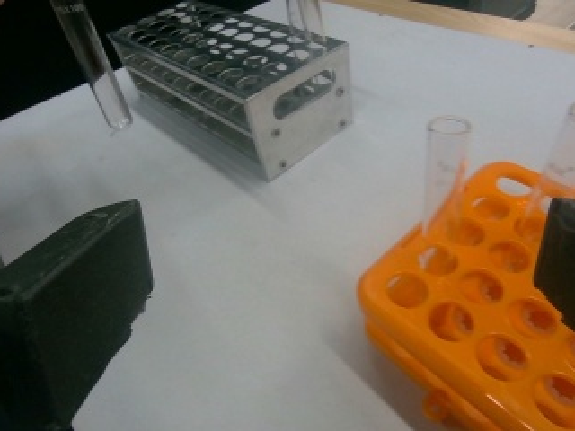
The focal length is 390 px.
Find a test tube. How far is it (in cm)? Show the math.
Pixel: (448, 144)
Opposite edges: (426, 176), (462, 178)
Size in the image = √((462 − 426)² + (178 − 176)²) = 36 px
Real size ≈ 1.4 cm
Depth = focal length × real size ÷ size in the image = 390 × 1.4 ÷ 36 = 15.2 cm
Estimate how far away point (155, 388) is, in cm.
20.9
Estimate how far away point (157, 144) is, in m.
0.374
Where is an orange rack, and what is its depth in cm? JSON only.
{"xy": [464, 324], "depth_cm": 16.3}
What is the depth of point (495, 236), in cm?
18.6
